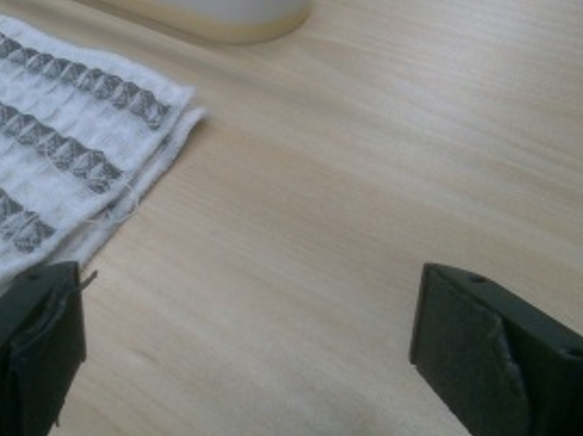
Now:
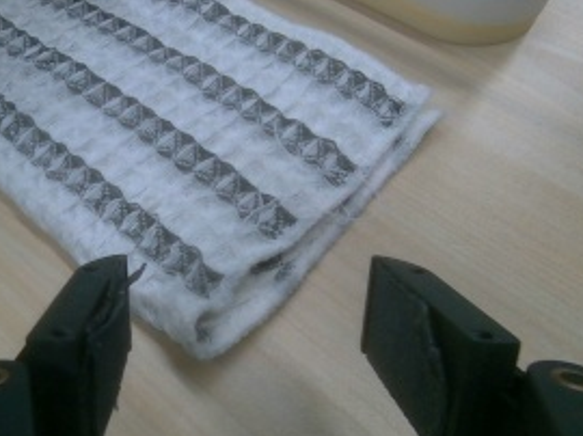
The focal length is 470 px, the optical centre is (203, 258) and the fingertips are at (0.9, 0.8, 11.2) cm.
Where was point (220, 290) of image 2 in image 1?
out of view
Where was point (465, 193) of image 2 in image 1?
[229, 180]
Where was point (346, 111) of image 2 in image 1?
[117, 121]
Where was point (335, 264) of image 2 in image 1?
[102, 268]
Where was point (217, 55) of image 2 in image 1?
[5, 87]
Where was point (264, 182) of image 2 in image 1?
[31, 200]
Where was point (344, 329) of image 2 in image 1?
[117, 337]
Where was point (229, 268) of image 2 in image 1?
out of view
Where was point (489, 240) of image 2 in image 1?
[249, 221]
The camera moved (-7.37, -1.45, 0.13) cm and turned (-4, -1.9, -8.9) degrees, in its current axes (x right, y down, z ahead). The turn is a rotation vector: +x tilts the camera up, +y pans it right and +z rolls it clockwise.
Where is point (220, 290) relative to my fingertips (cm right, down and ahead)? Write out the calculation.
In image 1: out of view, so can't triangulate
Estimated depth ≈ 14.2 cm
Right of the camera = (x - centre x) · depth / focal length = (220 - 203) · 14.2 / 470 = 0.5 cm
Down from the camera = (y - centre y) · depth / focal length = (290 - 258) · 14.2 / 470 = 1.0 cm
From the fingertips = (right, down, depth) - fingertips = (0.5, 1.0, 14.2) - (0.9, 0.8, 11.2) = (-0.4, 0.2, 3.0) cm
Between the fingers? no
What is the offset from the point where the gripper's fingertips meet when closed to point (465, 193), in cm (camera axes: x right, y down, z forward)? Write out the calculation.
In image 1: (229, 180)
Lens distortion: small
Without the rotation = (229, 180) rotated by (4, 1.9, 8.9) degrees = (260, 152)
Shift in x = 260 - 465 = -205 px
Pixels from centre = 260 - 203 = 57 px
Depth = (focal length · move right - pixels from centre · move ahead) / shift = (470 · (-7.37) - 57 · 0.13) / (-205) = (-3463.9 - 7.41) / (-205) = -3471.31 / (-205) = 16.9 cm
Right of the camera = (x - centre x) · depth / focal length = (465 - 203) · 16.9 / 470 = 9.4 cm
Down from the camera = (y - centre y) · depth / focal length = (193 - 258) · 16.9 / 470 = -2.3 cm
From the fingertips = (right, down, depth) - fingertips = (9.4, -2.3, 16.9) - (0.9, 0.8, 11.2) = (8.5, -3.1, 5.7) cm
Between the fingers? no
